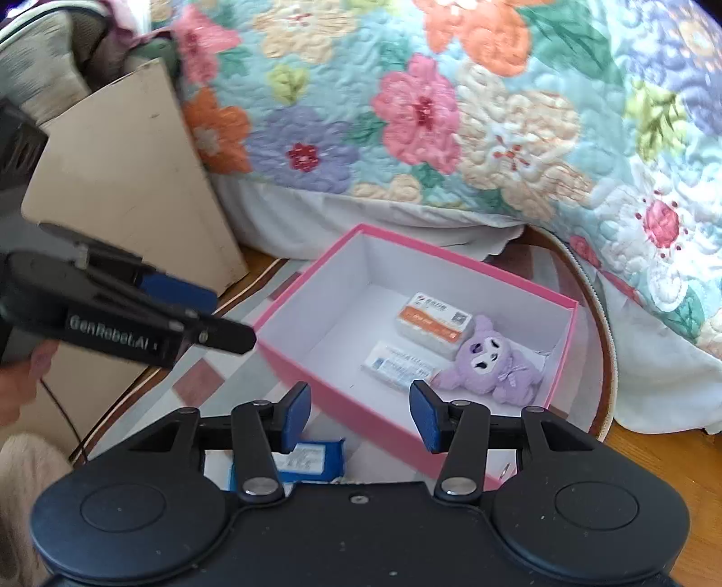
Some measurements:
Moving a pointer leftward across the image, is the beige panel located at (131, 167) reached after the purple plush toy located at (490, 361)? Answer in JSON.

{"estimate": "yes"}

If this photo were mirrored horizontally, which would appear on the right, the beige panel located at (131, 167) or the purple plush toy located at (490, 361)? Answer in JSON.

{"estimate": "the beige panel"}

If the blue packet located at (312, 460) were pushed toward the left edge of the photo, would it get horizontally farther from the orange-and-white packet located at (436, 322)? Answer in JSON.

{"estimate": "yes"}

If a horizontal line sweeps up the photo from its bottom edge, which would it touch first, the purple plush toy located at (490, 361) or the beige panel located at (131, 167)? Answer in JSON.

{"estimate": "the purple plush toy"}

